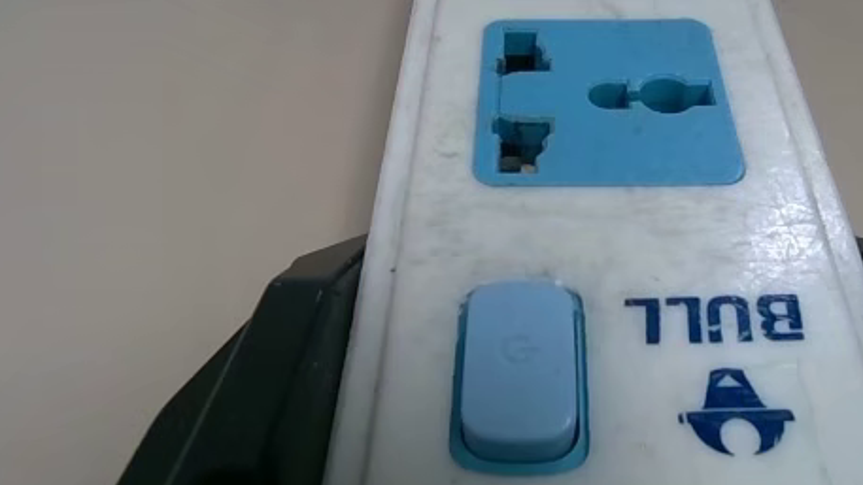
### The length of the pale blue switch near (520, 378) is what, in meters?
Roughly 0.018m.

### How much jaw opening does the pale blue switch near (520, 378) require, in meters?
Looks like 0.013m.

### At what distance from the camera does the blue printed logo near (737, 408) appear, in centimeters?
The depth is 7.0cm.

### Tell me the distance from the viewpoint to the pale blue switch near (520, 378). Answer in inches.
It's roughly 2.7in from the lens.

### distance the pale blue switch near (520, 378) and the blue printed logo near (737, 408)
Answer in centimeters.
About 2.1cm, straight-line.

